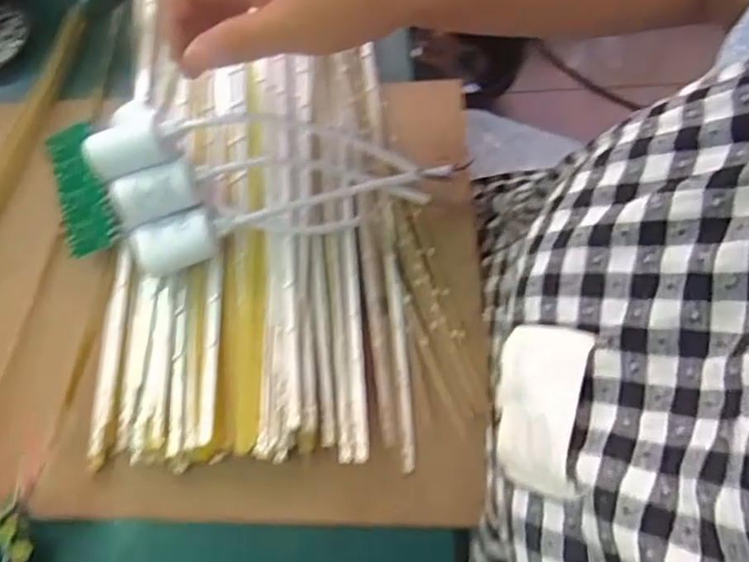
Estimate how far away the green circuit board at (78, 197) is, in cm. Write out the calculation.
Edges: (66, 127), (99, 253)
Actual size ~ 8.0 cm
Size in the image = sqrt((99 - 66)**2 + (253 - 127)**2) = 130 px
Focal length ~ 630 px
Distance = focal length * actual size / size in the image = 630 * 8.0 / 130 = 38.8 cm
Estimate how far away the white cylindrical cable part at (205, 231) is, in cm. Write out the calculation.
Edges: (131, 254), (453, 166)
Actual size ~ 19.4 cm
Size in the image = sqrt((453 - 131)**2 + (254 - 166)**2) = 334 px
Distance = focal length * actual size / size in the image = 630 * 19.4 / 334 = 36.6 cm
